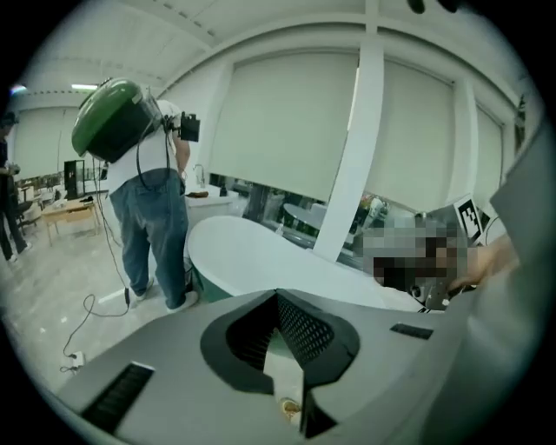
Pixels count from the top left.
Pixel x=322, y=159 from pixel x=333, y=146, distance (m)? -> 0.138
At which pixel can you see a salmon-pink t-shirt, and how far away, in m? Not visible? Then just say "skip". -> skip
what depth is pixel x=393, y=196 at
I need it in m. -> 0.828
